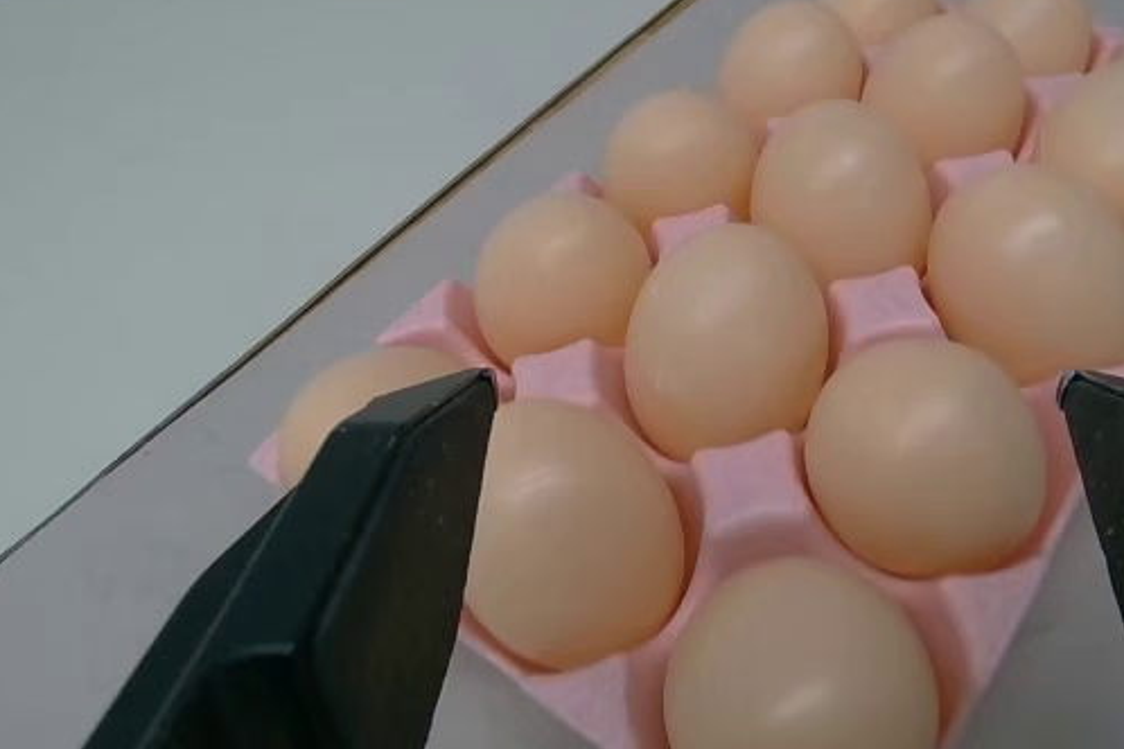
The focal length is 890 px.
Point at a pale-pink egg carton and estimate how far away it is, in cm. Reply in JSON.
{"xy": [743, 497], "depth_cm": 14.2}
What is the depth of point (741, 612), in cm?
12.5
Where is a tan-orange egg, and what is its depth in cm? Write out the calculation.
Location: (576, 565)
Edge pixels: (561, 670), (600, 415)
Size in the image = sqrt((600 - 561)^2 + (670 - 415)^2) = 258 px
Real size ≈ 4.0 cm
Depth = focal length * real size / size in the image = 890 * 4.0 / 258 = 13.8 cm
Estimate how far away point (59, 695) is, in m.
0.16
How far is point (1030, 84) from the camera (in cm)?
21.5
